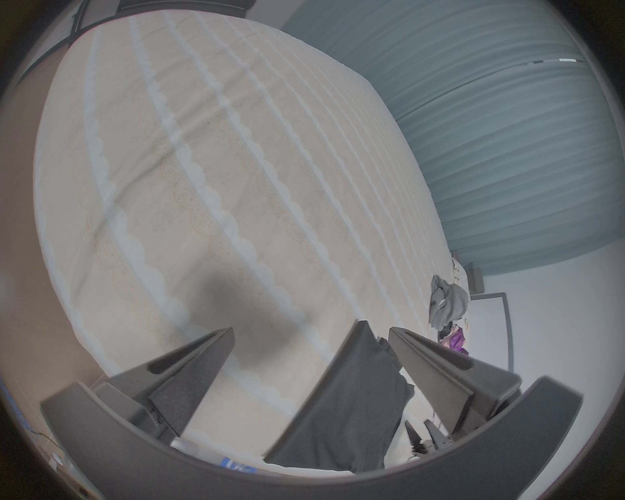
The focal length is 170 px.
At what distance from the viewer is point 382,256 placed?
1.004 ft

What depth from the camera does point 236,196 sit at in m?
0.149

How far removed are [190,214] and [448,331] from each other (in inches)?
34.72

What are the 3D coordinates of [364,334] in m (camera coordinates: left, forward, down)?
(-0.073, 0.212, 0.116)

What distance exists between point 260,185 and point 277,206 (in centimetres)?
2.9

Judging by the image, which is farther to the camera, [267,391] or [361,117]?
[361,117]

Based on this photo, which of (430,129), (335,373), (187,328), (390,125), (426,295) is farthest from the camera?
(430,129)

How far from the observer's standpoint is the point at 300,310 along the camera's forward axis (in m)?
0.172

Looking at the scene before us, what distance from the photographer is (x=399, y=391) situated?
25.9 cm

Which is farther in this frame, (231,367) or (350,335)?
(350,335)

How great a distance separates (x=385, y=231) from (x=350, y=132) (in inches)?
9.35

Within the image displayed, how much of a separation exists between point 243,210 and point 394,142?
0.781 meters

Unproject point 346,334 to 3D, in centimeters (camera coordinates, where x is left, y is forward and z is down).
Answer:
(-4.6, 20.8, 11.2)

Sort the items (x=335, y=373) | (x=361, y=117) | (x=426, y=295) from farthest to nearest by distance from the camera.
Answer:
1. (x=426, y=295)
2. (x=361, y=117)
3. (x=335, y=373)

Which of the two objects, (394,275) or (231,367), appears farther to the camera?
(394,275)

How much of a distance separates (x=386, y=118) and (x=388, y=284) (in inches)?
34.03

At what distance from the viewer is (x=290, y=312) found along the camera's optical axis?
16.4 cm

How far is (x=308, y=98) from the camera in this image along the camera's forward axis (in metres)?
0.261

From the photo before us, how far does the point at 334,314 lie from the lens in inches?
7.94

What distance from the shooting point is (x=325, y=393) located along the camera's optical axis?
0.503 ft

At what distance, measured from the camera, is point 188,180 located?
0.397 feet

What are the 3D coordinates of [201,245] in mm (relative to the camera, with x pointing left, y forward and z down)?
(90, 122, -4)

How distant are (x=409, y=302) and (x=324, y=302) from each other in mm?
282
